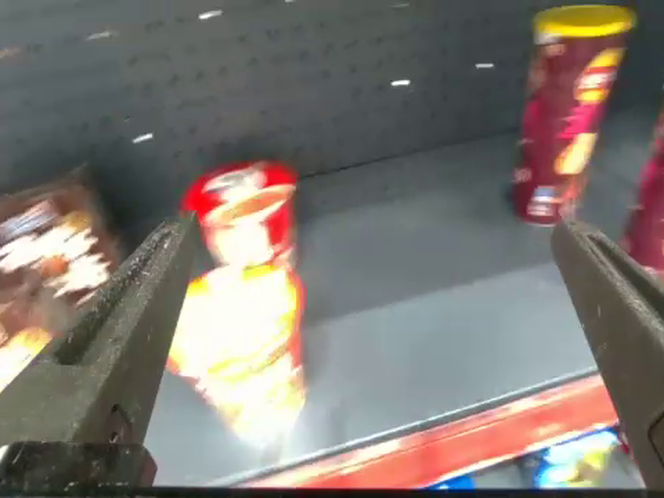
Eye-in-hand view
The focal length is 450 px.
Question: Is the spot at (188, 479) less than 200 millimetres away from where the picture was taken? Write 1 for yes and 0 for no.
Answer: 0

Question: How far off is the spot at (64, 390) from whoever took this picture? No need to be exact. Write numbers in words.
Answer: seventy-one millimetres

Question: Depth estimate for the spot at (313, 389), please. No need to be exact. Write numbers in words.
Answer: three hundred sixty-six millimetres

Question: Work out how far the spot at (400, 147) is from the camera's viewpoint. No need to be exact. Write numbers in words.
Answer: five hundred twenty-one millimetres

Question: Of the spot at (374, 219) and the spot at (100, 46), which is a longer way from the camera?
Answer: the spot at (374, 219)

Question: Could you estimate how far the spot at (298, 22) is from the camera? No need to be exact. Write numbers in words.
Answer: four hundred eleven millimetres

